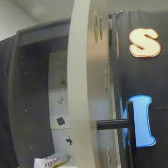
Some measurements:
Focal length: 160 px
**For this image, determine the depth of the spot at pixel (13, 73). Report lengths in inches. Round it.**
It's roughly 23 in from the lens.

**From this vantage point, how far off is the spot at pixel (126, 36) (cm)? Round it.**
The depth is 125 cm.

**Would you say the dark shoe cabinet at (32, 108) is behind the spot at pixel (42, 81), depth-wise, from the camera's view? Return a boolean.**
false

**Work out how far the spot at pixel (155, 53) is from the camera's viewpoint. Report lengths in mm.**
Roughly 1126 mm.

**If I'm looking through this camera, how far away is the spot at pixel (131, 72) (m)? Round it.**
It's 1.15 m away.

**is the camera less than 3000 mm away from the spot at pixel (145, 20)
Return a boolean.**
true

